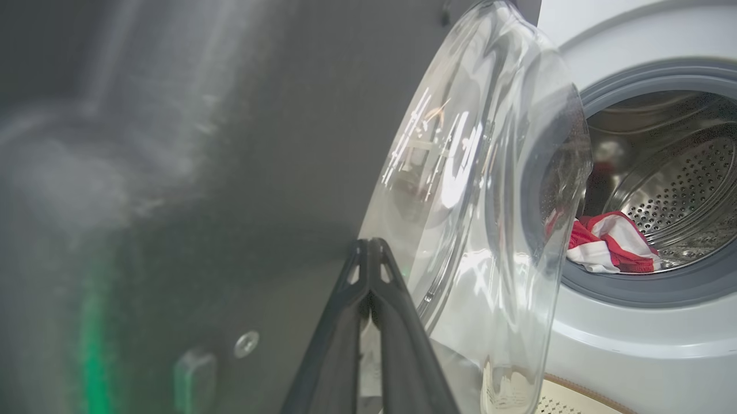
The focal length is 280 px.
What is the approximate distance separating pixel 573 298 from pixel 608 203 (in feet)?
1.09

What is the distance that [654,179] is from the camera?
1.890 ft

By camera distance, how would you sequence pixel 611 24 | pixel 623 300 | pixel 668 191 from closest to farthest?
1. pixel 611 24
2. pixel 623 300
3. pixel 668 191

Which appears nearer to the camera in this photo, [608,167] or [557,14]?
[557,14]

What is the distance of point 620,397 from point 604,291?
0.20 m

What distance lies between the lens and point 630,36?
0.30 m

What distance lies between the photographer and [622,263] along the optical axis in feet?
1.50

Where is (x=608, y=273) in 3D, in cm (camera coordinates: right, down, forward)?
(40.5, 12.2, 45.5)

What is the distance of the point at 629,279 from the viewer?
43.2 cm

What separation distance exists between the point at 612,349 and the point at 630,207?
359mm

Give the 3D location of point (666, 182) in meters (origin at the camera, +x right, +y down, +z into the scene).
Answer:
(0.635, -0.039, 0.563)

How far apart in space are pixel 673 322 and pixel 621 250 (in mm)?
121

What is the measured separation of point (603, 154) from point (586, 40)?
407 millimetres

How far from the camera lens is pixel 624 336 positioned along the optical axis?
0.42 metres

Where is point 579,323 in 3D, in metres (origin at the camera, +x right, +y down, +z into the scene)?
(0.355, 0.205, 0.455)

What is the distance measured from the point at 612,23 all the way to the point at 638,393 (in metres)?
0.56

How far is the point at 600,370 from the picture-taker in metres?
0.44

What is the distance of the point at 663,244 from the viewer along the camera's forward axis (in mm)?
598

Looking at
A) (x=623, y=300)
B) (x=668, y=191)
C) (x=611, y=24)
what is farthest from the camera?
(x=668, y=191)

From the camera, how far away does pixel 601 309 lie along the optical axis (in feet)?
1.42

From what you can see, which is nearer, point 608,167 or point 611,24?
point 611,24

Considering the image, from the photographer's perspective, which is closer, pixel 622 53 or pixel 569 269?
pixel 622 53

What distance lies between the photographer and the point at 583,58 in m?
0.34
